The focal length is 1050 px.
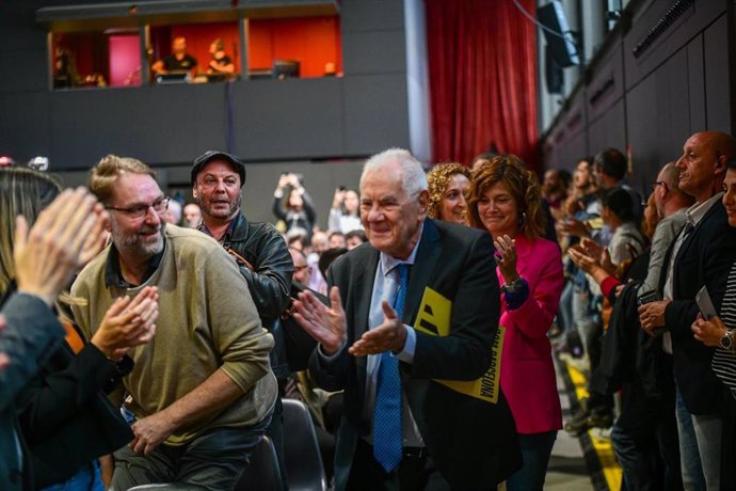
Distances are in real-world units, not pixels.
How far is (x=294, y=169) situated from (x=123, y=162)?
1160cm

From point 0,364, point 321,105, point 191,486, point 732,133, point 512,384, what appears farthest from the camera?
point 321,105

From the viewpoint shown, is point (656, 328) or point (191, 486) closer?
point (191, 486)

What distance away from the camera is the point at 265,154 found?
15.2m

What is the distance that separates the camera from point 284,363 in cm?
436

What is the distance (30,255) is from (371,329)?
3.39ft

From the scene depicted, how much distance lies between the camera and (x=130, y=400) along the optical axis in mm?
3285

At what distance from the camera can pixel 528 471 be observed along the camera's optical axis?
3799 mm

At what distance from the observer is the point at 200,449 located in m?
3.15

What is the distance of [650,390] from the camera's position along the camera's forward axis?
15.6ft

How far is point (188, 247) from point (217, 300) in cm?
20

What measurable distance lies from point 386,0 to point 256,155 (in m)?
2.94

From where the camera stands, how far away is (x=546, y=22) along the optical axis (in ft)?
41.8

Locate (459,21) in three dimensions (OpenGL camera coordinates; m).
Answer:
(1.75, 4.30, -20.25)

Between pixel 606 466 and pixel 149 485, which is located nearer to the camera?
pixel 149 485

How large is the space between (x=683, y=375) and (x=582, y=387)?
16.5 feet

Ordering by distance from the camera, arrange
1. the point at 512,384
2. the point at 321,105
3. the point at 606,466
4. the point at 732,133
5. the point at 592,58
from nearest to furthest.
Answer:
the point at 512,384, the point at 732,133, the point at 606,466, the point at 592,58, the point at 321,105

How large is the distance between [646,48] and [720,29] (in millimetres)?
2295

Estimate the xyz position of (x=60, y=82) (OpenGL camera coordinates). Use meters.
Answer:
(-4.54, 2.40, -15.53)

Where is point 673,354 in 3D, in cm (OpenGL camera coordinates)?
(124, -44, -427)

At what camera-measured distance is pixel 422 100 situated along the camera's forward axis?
60.0ft

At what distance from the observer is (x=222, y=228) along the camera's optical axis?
432cm

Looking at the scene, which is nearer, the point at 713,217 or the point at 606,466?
the point at 713,217
